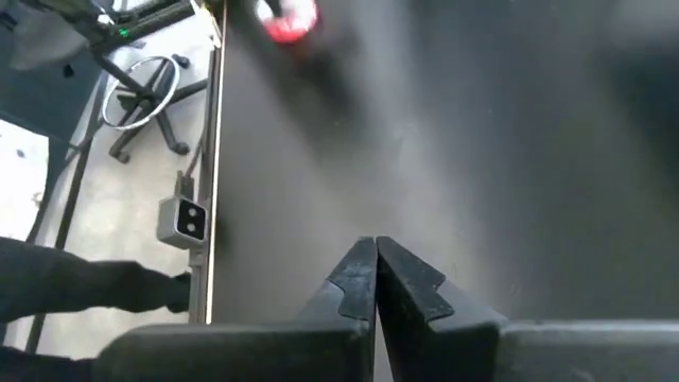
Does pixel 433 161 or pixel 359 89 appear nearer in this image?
pixel 433 161

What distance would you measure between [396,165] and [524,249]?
0.478ft

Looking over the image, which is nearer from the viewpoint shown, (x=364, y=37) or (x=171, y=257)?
(x=364, y=37)

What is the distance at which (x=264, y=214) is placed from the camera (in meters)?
0.39

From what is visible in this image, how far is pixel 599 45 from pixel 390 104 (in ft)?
0.72

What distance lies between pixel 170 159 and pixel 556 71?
5.639 ft

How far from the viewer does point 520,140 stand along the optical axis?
0.34 meters

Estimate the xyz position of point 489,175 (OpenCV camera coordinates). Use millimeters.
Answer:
(137, -15, 329)

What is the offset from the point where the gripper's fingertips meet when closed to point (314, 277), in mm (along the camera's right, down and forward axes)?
(-42, 67, 232)

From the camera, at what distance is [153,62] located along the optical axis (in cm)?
195.3

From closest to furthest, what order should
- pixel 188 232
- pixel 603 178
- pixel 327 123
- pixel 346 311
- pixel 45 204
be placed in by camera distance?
pixel 346 311, pixel 603 178, pixel 188 232, pixel 327 123, pixel 45 204

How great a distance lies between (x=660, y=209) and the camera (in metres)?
0.28

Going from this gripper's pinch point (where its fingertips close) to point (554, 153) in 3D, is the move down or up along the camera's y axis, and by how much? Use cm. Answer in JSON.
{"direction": "up", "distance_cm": 5.4}

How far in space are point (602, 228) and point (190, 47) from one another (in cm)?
220.2

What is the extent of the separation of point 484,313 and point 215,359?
0.05 meters

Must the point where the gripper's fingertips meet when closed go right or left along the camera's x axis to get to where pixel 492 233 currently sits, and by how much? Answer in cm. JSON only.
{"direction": "right", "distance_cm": 12.0}

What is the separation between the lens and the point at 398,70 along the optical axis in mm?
419

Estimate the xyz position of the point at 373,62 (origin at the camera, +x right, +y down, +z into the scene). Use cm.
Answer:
(3.6, -16.4, 43.8)

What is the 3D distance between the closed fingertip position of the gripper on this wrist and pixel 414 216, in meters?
0.23

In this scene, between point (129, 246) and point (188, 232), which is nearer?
point (188, 232)

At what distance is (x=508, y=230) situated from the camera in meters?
0.30

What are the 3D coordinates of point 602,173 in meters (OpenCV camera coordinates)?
(0.225, -0.015, 0.299)

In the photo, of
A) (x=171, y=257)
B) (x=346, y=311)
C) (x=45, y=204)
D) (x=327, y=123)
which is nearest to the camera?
(x=346, y=311)

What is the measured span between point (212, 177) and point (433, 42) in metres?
0.32

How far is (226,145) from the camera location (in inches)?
18.01

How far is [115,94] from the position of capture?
6.488ft

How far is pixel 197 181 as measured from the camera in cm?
47.0
